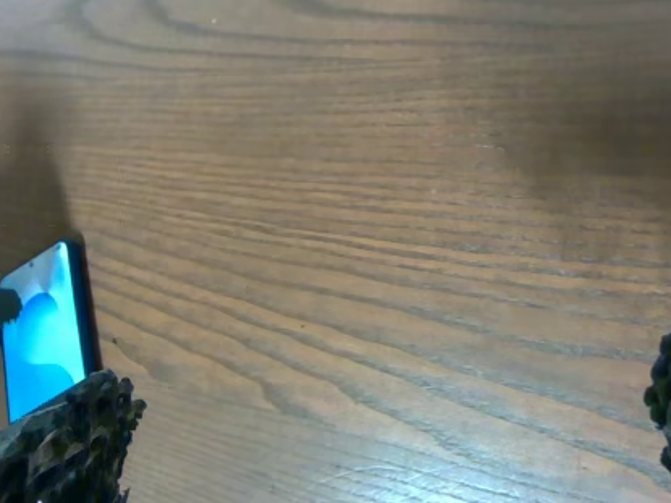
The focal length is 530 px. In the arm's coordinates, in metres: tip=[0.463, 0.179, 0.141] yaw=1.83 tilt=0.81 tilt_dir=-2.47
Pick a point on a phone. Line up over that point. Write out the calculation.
Phone: at (49, 340)
Going straight down, the gripper lands at: (506, 383)
Offset right in the image ≈ -0.282 m
Offset up in the image ≈ 0.022 m
Image right, in the arm's axes = (cos(yaw), sin(yaw)) = (cos(1.83), sin(1.83)) = (-0.256, 0.967)
Image up, in the arm's axes = (-sin(yaw), cos(yaw)) = (-0.967, -0.256)
Move = offset right · image right + offset up · image up = -0.282 · (-0.256, 0.967) + 0.022 · (-0.967, -0.256) = (0.051, -0.278) m
Goal = tip + move = (0.463, 0.179) + (0.051, -0.278) = (0.514, -0.099) m
Length of the move = √(0.051² + (-0.278)²) = 0.283 m
Lined up to begin with (within 0.02 m)? 0.283 ≥ 0.02, so no
